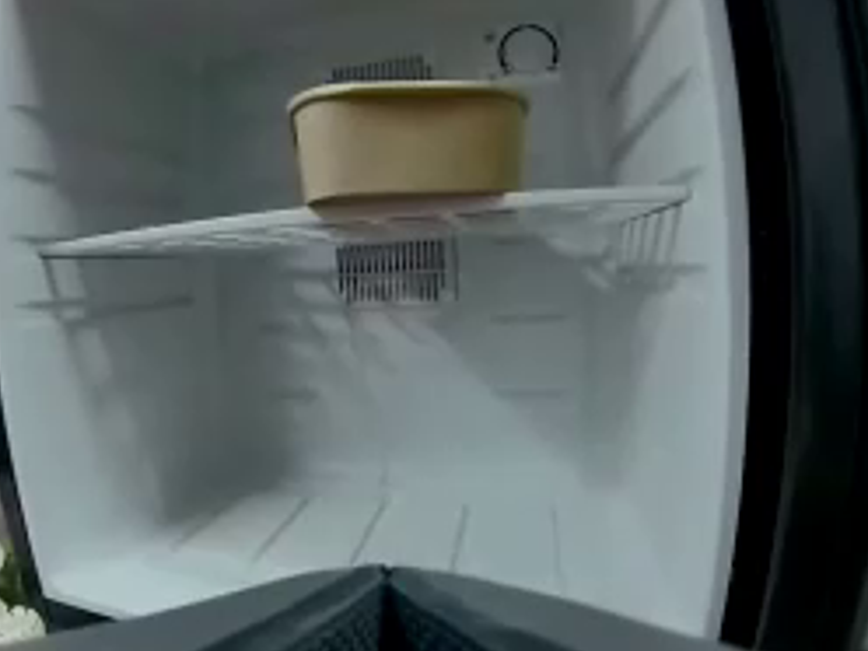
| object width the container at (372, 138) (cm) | 4.7 |
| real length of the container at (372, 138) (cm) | 10.1 |
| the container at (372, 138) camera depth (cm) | 21.6 |
